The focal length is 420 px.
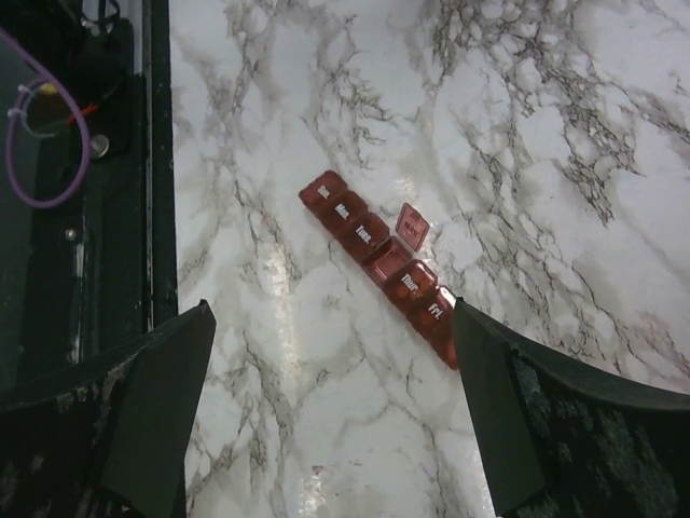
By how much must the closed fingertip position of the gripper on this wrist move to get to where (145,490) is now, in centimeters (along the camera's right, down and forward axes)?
(-4.2, 3.5, -5.0)

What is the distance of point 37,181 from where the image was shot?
0.46 meters

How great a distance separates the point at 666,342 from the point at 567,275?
0.08m

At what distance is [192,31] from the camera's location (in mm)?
502

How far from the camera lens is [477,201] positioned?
0.37 meters

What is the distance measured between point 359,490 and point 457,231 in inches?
8.63

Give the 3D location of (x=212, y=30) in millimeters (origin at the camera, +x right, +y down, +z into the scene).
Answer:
(-160, -272, 496)

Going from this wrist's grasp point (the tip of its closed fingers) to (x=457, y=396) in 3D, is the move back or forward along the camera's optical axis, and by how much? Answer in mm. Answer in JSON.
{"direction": "forward", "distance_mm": 172}

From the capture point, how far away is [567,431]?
73mm

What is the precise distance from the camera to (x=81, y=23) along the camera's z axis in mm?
403

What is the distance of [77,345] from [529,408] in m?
0.42

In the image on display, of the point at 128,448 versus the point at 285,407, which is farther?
the point at 285,407

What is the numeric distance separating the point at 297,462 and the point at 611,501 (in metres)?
0.29

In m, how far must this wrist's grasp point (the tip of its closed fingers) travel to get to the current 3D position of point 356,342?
0.20

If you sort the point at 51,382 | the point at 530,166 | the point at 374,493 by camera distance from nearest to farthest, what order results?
the point at 51,382 → the point at 374,493 → the point at 530,166

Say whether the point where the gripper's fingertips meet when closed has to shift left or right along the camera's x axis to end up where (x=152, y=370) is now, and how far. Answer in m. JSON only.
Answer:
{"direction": "left", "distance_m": 0.042}

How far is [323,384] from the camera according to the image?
1.116 feet

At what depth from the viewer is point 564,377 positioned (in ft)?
0.27

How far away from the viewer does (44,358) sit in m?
0.39

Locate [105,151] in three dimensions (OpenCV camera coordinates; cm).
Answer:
(-26.3, -11.9, 45.4)

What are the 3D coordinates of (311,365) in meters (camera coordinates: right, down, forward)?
(-0.030, 0.085, 0.347)

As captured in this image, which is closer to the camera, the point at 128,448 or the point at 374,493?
the point at 128,448

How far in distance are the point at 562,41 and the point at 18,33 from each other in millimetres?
507

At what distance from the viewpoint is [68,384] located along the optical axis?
3.24 inches

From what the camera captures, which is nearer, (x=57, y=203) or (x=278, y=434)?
(x=278, y=434)

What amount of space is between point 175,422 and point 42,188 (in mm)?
459

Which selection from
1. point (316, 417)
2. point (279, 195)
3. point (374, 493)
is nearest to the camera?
point (374, 493)
